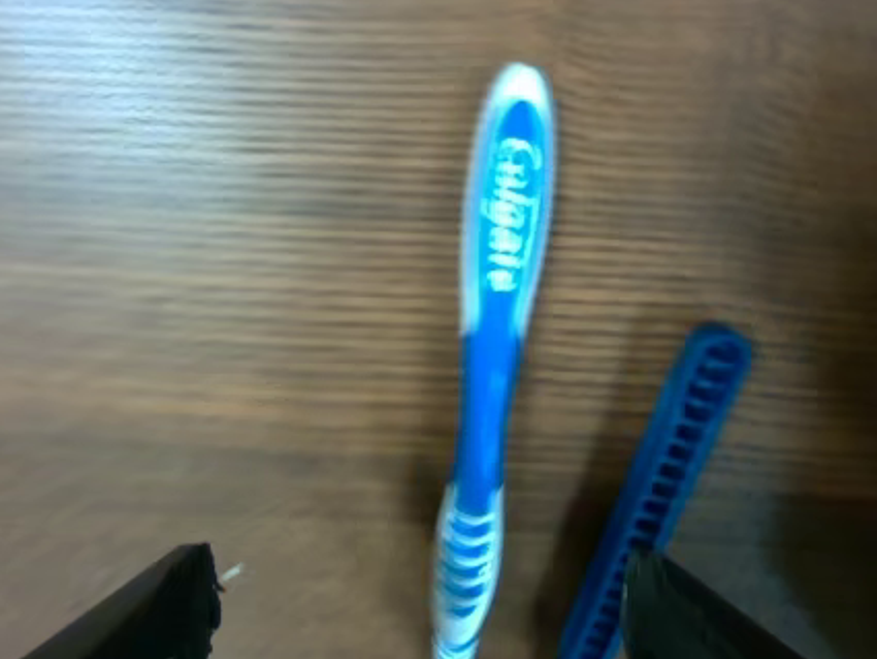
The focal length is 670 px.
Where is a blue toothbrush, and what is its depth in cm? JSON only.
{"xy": [702, 383], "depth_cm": 13.4}
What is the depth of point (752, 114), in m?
0.125
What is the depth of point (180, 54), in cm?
12.6
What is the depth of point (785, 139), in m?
0.126
